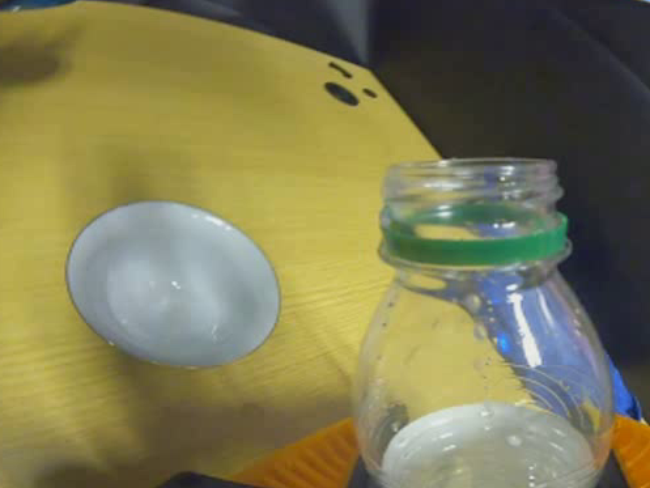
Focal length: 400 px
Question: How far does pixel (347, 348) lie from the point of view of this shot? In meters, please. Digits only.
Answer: 0.235

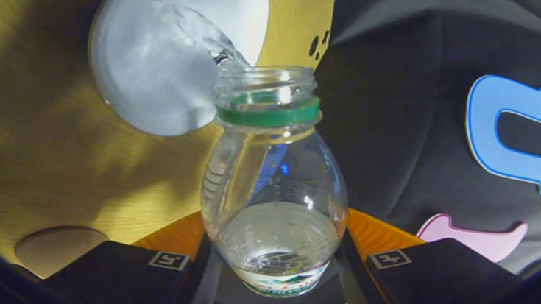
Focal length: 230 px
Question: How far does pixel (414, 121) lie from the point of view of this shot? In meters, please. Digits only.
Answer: 0.392

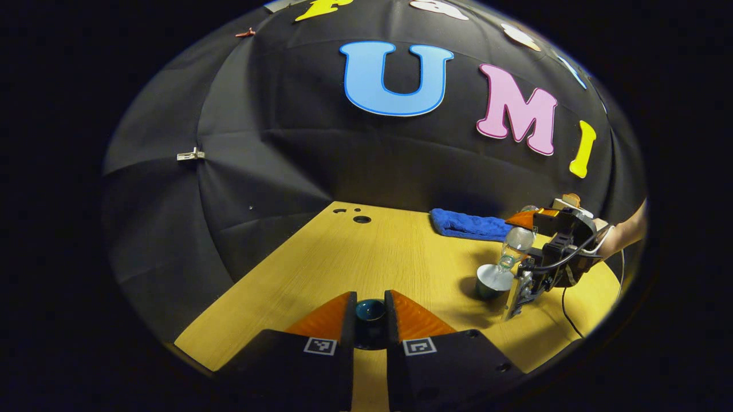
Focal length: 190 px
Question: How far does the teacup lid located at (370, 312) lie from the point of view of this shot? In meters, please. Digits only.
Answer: 0.114

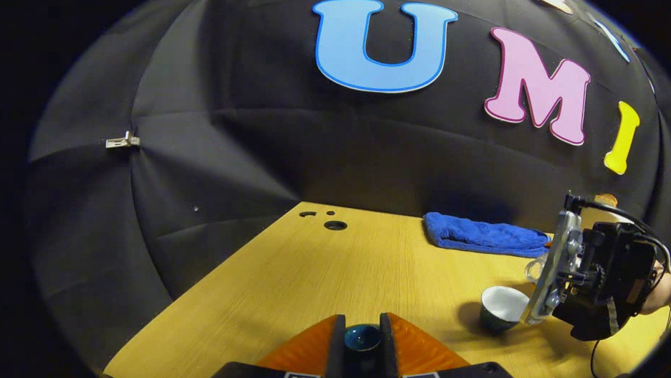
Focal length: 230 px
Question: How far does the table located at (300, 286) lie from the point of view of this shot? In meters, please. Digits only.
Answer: 0.303

